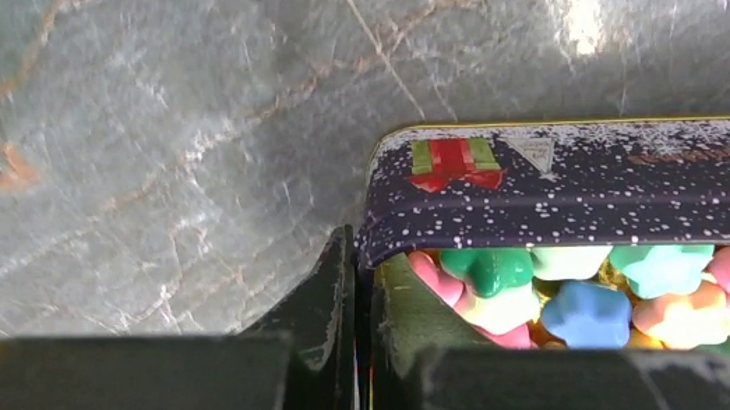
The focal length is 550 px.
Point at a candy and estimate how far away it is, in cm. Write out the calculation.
Pixel: (586, 299)
Edge pixels: (541, 311), (631, 321)
Size in pixels = √((631 − 541)² + (321 − 311)²) = 91 px
Actual size ≈ 2.4 cm
Distance = focal length × actual size ÷ size in pixels = 550 × 2.4 ÷ 91 = 14.5 cm
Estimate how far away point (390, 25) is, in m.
0.133
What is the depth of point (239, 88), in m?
0.140
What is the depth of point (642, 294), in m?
0.147
